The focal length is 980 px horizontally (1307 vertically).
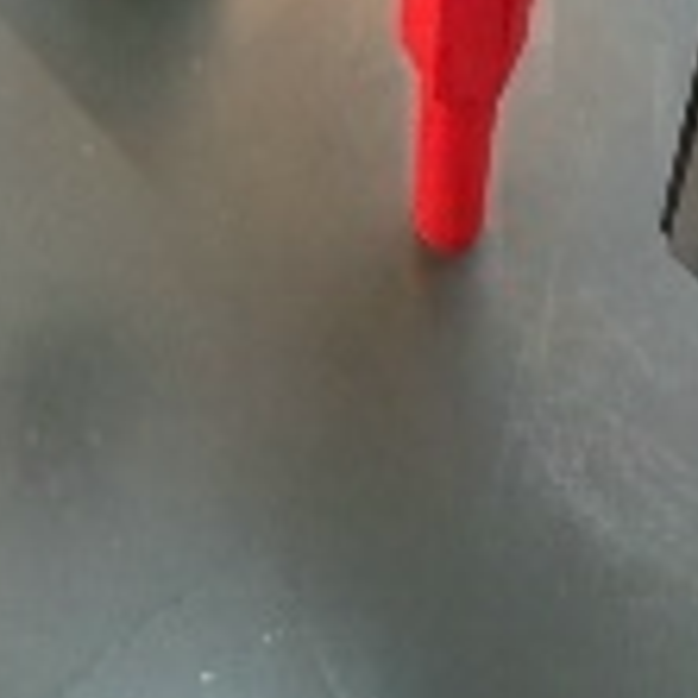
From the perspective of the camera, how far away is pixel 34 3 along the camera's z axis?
229 mm

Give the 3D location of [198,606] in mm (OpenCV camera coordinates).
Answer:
(-27, 34, 184)

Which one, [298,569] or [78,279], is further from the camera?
[78,279]

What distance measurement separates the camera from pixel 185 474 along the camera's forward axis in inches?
7.56

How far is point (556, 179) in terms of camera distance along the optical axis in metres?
0.210

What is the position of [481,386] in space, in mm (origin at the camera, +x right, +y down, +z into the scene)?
(26, 5, 196)

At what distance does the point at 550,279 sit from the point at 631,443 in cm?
3.0

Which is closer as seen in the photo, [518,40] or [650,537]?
[518,40]

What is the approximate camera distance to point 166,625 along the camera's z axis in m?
0.184

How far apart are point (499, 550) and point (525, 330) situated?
35 mm

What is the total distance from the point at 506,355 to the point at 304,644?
5.7 cm

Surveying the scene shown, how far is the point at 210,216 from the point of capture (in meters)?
0.210

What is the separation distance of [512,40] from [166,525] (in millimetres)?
92

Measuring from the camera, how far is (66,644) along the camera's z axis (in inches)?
7.21

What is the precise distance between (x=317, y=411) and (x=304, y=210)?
0.113 ft

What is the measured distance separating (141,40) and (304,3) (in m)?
0.038

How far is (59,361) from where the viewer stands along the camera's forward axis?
20.0cm

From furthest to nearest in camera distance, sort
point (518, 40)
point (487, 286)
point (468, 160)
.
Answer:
1. point (487, 286)
2. point (468, 160)
3. point (518, 40)

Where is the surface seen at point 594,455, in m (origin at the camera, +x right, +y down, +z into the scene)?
(0.048, 0.015, 0.190)

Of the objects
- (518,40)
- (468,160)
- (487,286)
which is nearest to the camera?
(518,40)

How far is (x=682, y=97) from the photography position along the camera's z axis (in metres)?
0.216

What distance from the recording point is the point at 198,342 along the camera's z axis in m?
0.201
